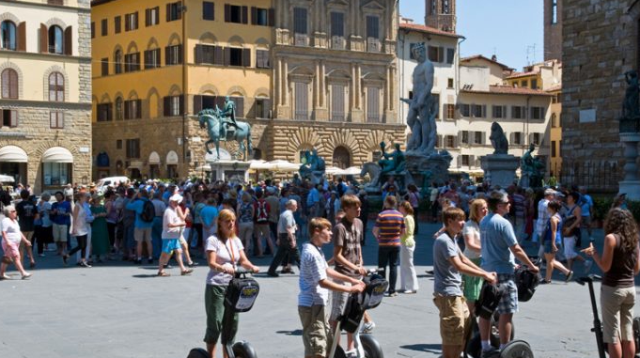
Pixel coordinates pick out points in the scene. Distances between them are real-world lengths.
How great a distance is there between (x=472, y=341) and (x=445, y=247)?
1043mm

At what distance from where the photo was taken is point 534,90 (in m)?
74.4

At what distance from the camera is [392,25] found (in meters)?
62.9

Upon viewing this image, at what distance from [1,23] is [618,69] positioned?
32299mm

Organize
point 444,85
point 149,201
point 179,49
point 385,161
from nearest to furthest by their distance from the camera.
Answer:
1. point 149,201
2. point 385,161
3. point 179,49
4. point 444,85

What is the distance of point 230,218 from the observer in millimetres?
8550

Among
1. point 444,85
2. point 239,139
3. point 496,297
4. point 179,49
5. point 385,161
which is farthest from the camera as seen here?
point 444,85

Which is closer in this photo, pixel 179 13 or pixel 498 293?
pixel 498 293

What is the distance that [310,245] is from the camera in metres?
8.12

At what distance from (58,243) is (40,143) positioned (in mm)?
33657

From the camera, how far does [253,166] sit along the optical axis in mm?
50075

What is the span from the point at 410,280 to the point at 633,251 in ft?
22.9

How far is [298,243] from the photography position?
23.7 metres

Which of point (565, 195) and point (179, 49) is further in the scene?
point (179, 49)

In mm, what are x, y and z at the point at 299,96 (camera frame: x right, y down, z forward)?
(-1204, -4818, 59534)

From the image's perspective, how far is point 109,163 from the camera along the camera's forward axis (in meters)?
61.1

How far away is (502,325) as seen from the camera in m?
8.78

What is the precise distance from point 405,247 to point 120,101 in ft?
158

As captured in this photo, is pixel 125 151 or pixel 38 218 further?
pixel 125 151

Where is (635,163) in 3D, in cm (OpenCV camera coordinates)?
(844, -40, 2728)

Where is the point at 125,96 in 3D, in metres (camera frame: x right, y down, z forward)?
(-11.49, -4.88, 60.38)

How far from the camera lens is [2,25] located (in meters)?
51.3

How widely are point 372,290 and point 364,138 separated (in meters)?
54.0
